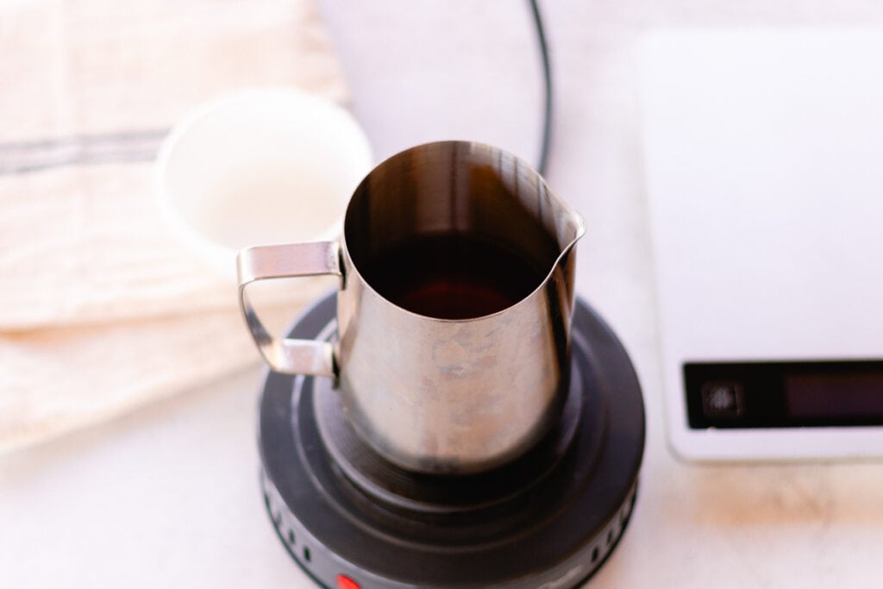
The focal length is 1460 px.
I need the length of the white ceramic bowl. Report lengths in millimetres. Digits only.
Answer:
93
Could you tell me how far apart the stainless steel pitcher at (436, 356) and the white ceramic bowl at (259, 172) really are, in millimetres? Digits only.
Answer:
215
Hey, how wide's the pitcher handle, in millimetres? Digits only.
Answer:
34
